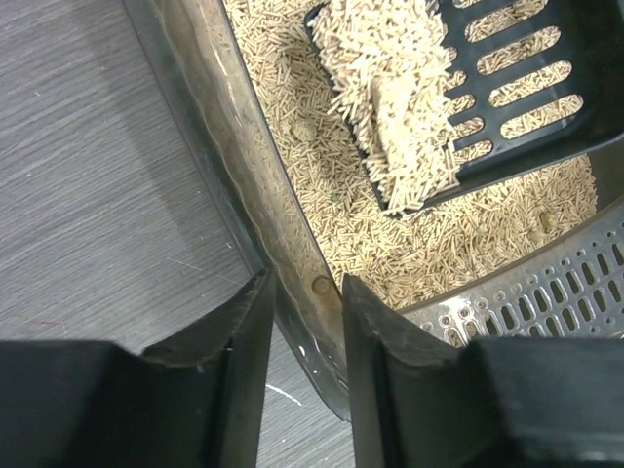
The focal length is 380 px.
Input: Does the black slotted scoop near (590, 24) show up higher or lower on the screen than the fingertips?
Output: higher
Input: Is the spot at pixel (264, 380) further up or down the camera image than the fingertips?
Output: down
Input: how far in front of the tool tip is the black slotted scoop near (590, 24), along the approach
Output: roughly 83 mm
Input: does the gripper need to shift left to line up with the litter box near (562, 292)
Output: no
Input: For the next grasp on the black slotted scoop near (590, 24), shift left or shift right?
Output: right
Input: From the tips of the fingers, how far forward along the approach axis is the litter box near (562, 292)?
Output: roughly 18 mm
